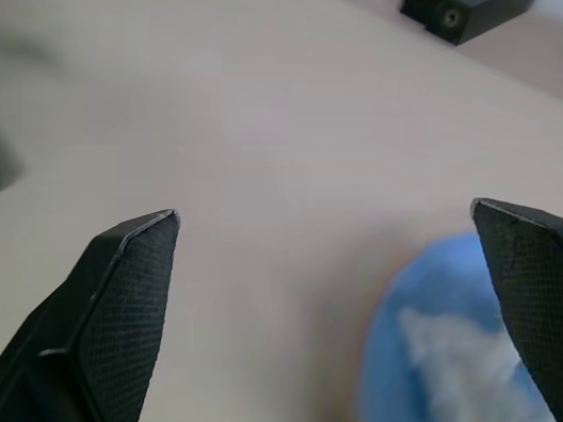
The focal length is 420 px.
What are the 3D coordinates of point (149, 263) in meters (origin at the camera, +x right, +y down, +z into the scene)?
(-0.026, 0.010, 0.083)

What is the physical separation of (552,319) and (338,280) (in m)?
0.147

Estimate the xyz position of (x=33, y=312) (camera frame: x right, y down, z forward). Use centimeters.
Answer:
(-3.7, 1.5, 6.2)

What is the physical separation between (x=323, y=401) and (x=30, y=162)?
0.688ft

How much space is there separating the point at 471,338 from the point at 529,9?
1.576 ft

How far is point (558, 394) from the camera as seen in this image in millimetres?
70

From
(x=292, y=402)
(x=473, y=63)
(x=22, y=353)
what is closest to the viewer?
(x=22, y=353)

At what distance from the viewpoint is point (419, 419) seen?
16.0 centimetres

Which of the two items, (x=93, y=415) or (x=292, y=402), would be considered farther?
(x=292, y=402)

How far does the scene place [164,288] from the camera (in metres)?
0.092

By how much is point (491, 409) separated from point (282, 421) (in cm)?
8.0

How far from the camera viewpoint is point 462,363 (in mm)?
171

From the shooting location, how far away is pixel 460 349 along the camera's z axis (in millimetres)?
175

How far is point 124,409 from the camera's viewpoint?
6.9 centimetres

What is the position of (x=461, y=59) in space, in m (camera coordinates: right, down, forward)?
(0.171, -0.144, 0.392)

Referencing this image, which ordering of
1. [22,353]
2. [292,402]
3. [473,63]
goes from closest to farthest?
[22,353], [292,402], [473,63]

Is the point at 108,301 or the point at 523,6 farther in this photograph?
the point at 523,6

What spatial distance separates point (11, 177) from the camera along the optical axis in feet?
0.778

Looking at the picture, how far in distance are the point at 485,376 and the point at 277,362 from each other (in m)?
0.084

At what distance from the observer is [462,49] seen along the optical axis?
404 mm

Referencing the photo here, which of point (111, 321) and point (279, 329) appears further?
point (279, 329)

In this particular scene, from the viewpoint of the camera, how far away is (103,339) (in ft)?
0.207

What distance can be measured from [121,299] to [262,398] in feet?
0.411
